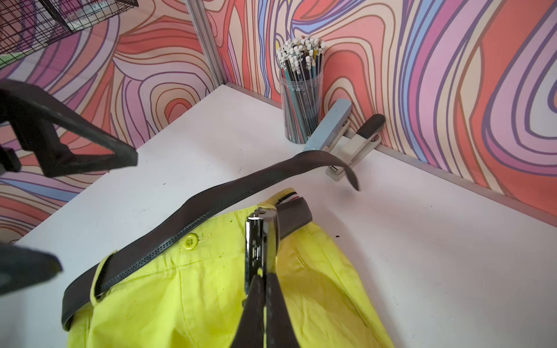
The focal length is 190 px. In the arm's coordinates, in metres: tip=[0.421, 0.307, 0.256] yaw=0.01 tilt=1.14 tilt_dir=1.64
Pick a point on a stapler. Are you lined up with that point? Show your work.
Stapler: at (333, 128)
Going straight down, the gripper lands at: (270, 284)
Offset right in the image ≈ 0.110 m
Offset up in the image ≈ 0.303 m
Image right, in the arm's axes = (cos(yaw), sin(yaw)) = (cos(0.01), sin(0.01)) = (1.000, 0.010)
Image up, in the arm's axes = (-sin(yaw), cos(yaw)) = (-0.010, 1.000)
Move = offset right * image right + offset up * image up = 0.110 * (1.000, 0.010) + 0.303 * (-0.010, 1.000) = (0.107, 0.304) m
New position = tip + move = (0.421, 0.307) + (0.107, 0.304) = (0.528, 0.611) m
Length of the move = sqrt(0.107^2 + 0.304^2) = 0.322 m
Lined up (within 0.02 m)? 0.322 >= 0.02, so no
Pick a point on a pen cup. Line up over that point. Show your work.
Pen cup: at (300, 91)
Going straight down, the gripper lands at: (270, 284)
Offset right in the image ≈ 0.044 m
Offset up in the image ≈ 0.325 m
Image right, in the arm's axes = (cos(yaw), sin(yaw)) = (cos(0.01), sin(0.01)) = (1.000, 0.010)
Image up, in the arm's axes = (-sin(yaw), cos(yaw)) = (-0.010, 1.000)
Move = offset right * image right + offset up * image up = 0.044 * (1.000, 0.010) + 0.325 * (-0.010, 1.000) = (0.041, 0.325) m
New position = tip + move = (0.421, 0.307) + (0.041, 0.325) = (0.462, 0.632) m
Length of the move = sqrt(0.041^2 + 0.325^2) = 0.328 m
Lined up already (within 0.02 m)? 0.328 >= 0.02, so no
